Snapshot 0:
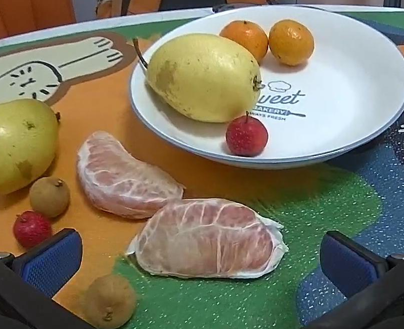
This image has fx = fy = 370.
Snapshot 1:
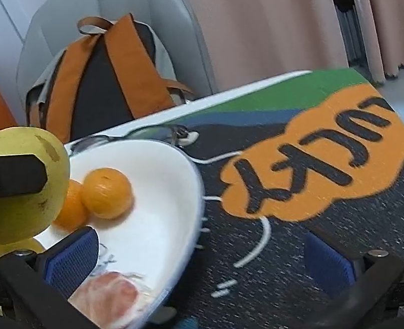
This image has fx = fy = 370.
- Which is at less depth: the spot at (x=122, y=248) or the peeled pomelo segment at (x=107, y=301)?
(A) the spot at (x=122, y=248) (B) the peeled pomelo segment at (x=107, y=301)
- B
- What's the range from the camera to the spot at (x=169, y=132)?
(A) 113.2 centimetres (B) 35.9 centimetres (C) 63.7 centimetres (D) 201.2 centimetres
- B
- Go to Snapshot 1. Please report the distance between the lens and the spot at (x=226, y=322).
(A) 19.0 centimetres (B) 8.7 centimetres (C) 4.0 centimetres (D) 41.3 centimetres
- A
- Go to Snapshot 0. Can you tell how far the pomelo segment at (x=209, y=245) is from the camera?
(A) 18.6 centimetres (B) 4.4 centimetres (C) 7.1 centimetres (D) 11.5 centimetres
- A
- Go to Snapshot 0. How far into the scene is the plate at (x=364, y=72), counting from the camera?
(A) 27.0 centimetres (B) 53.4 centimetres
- A
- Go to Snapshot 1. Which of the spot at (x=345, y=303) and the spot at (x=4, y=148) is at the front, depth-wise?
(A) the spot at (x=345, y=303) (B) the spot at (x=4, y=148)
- A
